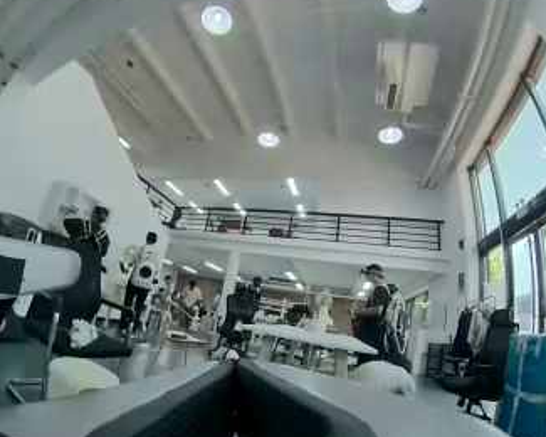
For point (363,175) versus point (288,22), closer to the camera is point (288,22).
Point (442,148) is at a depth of 472 centimetres.
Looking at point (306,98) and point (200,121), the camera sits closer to point (306,98).
